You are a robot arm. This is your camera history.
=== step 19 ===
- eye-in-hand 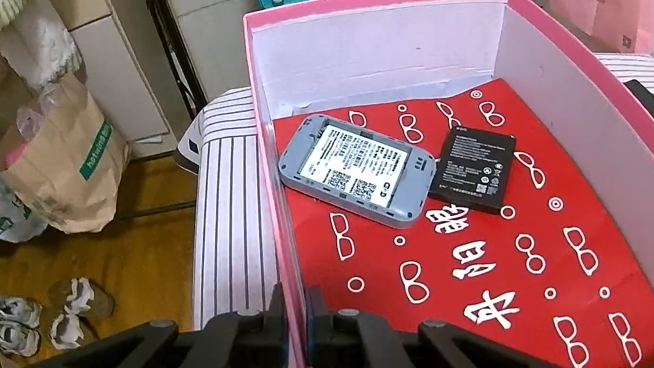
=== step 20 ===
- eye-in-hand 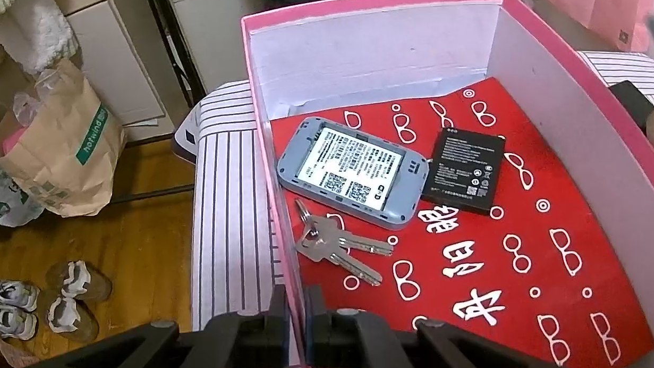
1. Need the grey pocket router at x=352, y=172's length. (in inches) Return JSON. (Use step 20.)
{"answer_in": 3.8}
